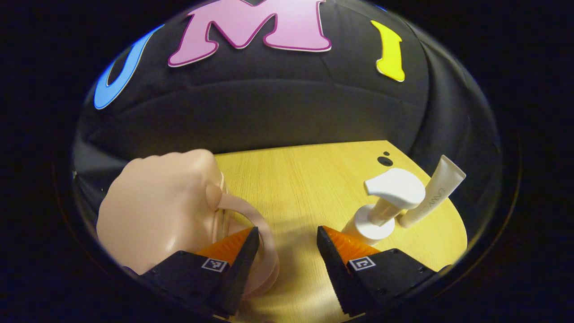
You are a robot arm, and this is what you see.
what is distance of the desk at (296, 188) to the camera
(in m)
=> 0.321 meters
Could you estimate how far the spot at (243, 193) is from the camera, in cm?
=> 30.6 centimeters
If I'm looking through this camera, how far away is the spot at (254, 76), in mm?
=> 252 millimeters
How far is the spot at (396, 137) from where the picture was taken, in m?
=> 0.473 meters
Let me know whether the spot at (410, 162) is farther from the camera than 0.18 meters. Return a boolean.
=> True
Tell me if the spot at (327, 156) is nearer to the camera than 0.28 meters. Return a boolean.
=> False
